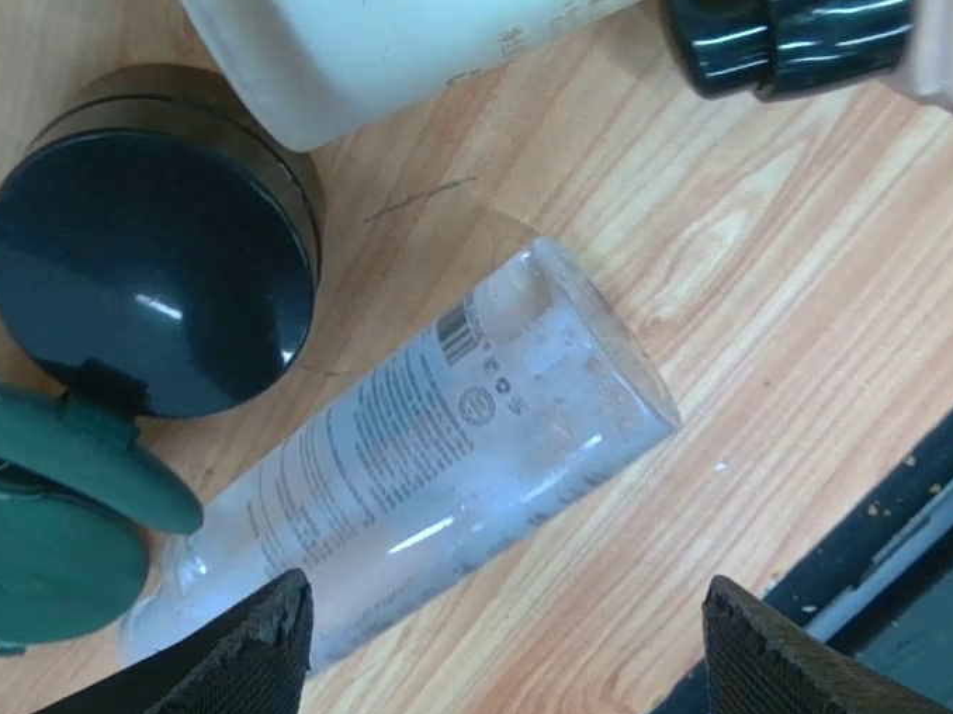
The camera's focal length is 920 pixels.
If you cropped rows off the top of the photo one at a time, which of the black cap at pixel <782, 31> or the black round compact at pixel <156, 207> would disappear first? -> The black cap.
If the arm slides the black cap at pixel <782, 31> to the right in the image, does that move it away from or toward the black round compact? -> Away from.
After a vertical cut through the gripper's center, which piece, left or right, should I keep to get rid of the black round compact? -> Right.
